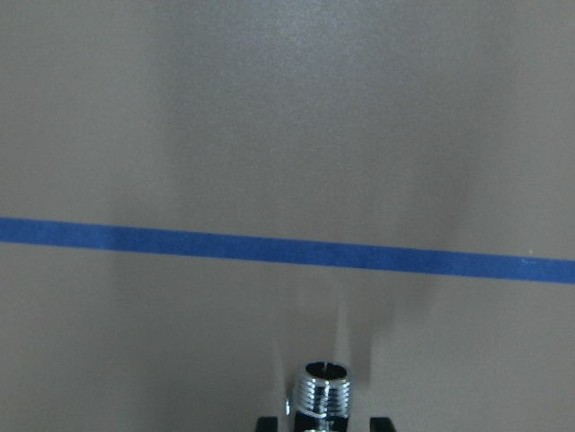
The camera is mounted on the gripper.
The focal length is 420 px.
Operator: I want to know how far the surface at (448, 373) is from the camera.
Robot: About 178mm.
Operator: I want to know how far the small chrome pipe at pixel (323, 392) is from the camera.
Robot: About 140mm.
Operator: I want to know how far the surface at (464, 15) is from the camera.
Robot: About 164mm.
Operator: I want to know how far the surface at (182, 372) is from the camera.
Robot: About 172mm.
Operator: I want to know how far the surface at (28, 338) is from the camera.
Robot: About 168mm.
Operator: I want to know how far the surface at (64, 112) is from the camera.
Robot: About 160mm.
